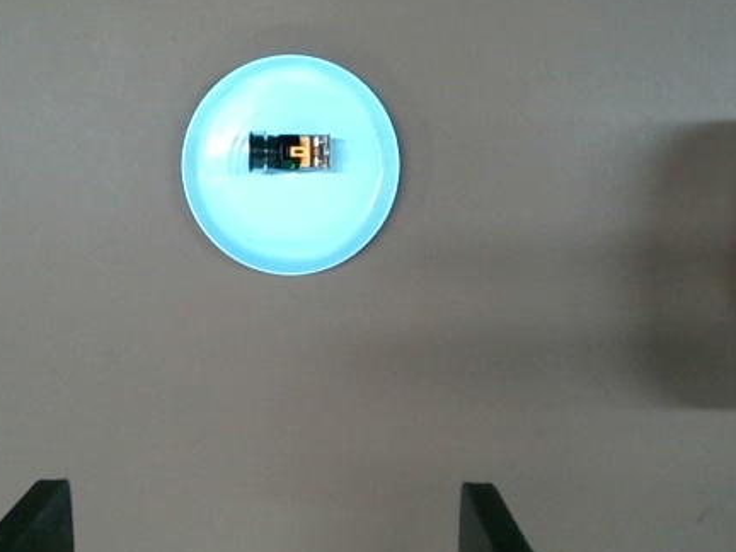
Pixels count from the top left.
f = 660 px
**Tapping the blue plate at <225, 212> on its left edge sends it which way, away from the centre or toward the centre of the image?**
Toward the centre

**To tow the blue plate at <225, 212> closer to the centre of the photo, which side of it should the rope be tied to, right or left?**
Right

